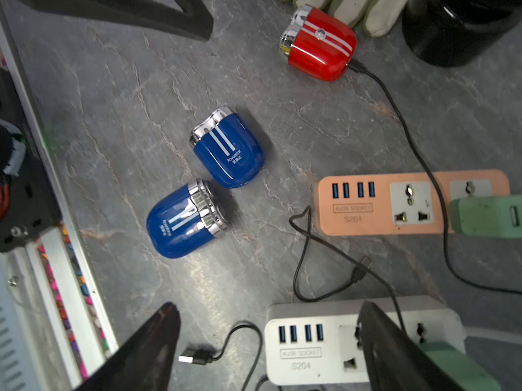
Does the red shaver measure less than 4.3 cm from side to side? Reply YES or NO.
NO.

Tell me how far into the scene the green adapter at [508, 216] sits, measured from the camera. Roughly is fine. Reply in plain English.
The green adapter at [508, 216] has a depth from the camera of 15 cm.

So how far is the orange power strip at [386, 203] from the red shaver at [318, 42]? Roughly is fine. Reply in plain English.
The segment joining the orange power strip at [386, 203] and the red shaver at [318, 42] has a length of 15 cm.

